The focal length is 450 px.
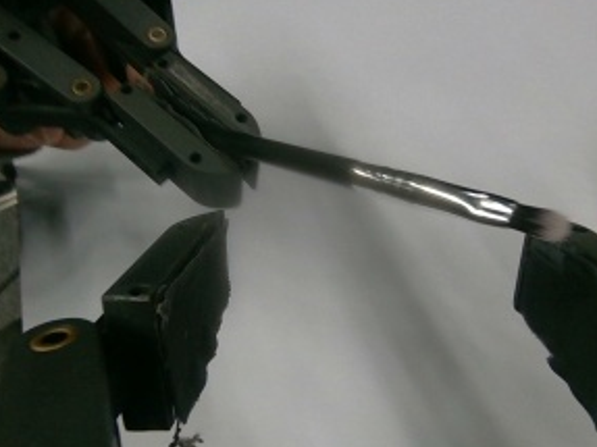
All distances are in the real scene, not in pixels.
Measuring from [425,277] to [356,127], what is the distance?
118 mm

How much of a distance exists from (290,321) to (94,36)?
0.517 feet

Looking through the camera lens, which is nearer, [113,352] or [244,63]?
[113,352]

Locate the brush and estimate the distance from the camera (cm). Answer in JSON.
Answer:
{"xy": [408, 190], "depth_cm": 7.9}

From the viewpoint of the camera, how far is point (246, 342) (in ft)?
0.796

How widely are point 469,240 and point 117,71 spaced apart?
0.186m

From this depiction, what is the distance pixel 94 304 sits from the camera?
0.914 ft

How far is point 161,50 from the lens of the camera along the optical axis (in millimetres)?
135

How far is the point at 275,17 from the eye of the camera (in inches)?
15.48

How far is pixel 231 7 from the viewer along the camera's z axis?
41.7 centimetres

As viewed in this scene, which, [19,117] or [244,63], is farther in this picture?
[244,63]

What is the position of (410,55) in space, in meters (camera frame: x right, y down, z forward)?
(0.084, -0.125, 0.329)

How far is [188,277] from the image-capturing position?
0.243ft

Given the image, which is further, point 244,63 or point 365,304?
point 244,63

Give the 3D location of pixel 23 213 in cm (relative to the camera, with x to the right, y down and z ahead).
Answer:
(-19.6, -0.7, 33.6)

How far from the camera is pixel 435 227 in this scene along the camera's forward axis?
0.250 meters

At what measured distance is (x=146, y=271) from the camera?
0.237ft

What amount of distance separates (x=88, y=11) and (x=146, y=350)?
0.123 metres
